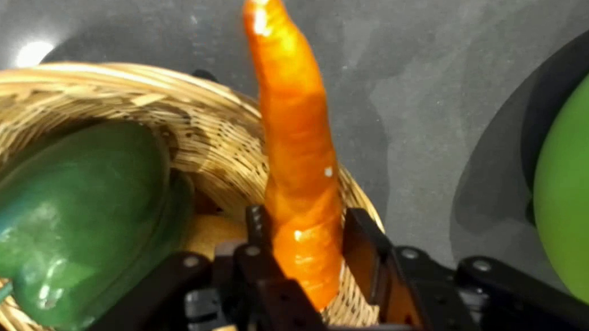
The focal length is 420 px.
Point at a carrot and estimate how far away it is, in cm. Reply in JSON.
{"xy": [303, 202], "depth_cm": 15.1}
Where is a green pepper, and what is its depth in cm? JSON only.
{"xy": [80, 214], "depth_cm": 15.4}
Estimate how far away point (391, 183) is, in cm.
25.3
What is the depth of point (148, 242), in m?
0.176
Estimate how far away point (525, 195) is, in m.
0.262
